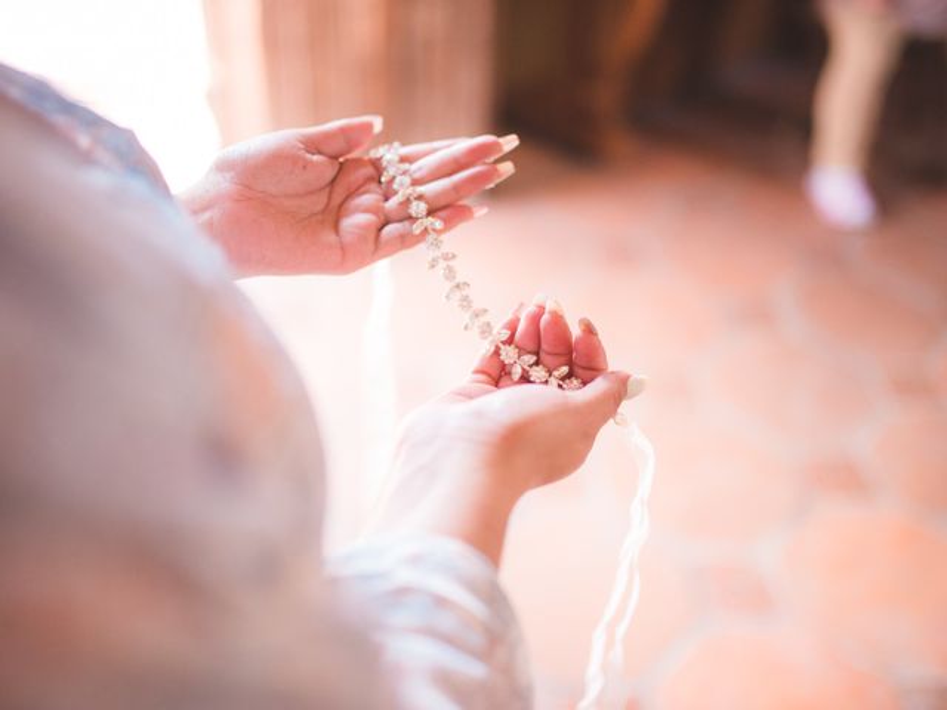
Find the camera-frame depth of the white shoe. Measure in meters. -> 2.07 m
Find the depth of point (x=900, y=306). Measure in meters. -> 1.84 m
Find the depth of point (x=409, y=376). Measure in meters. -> 1.63 m
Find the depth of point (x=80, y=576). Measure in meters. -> 0.64 m
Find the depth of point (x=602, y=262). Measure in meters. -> 1.89 m
